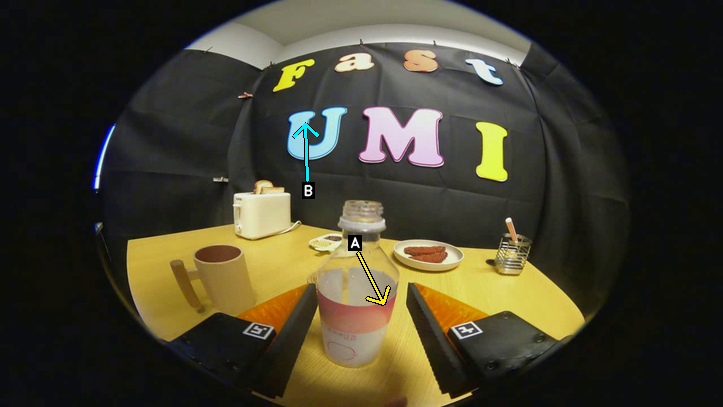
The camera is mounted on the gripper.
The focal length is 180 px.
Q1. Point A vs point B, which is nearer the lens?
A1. point A

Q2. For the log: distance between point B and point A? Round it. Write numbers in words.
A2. ninety-six centimetres

